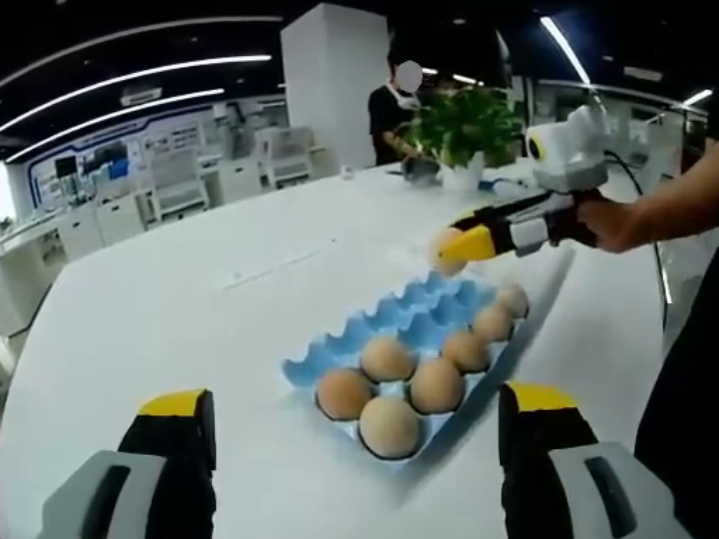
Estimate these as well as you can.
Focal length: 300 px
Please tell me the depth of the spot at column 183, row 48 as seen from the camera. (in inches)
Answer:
Roughly 116.1 inches from the viewpoint.
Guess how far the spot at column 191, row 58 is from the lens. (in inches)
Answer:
Depth: 127.6 inches.
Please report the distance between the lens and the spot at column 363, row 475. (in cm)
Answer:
I'd say 18.3 centimetres.
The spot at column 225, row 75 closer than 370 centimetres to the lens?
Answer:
Nope.
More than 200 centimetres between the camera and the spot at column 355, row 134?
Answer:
Yep.
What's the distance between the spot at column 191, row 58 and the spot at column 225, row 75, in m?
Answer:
My estimate is 1.680 metres.
